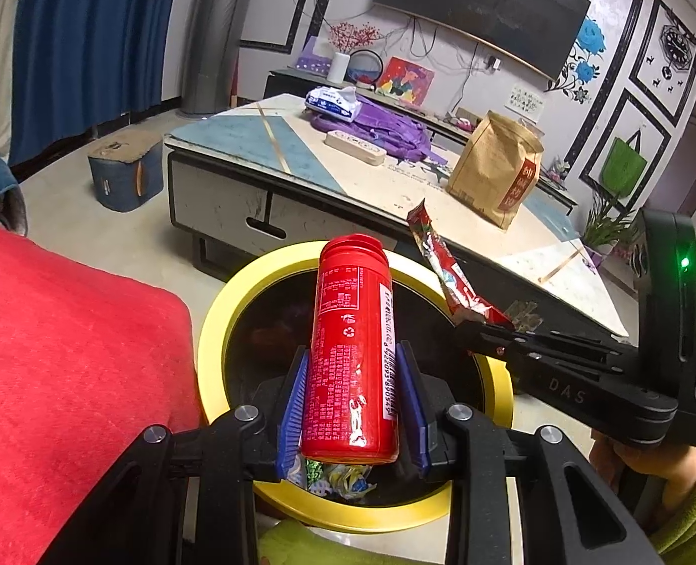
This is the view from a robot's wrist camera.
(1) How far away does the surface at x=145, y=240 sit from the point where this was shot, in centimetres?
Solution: 90.7 centimetres, roughly.
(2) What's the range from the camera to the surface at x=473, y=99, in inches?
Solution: Around 62.5 inches.
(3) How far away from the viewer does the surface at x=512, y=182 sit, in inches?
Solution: Around 23.8 inches.
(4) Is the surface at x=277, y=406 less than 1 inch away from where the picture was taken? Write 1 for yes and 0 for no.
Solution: 0
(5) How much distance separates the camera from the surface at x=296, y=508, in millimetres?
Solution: Depth: 140 millimetres.
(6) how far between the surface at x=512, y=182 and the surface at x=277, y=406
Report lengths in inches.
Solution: About 27.8 inches, straight-line.
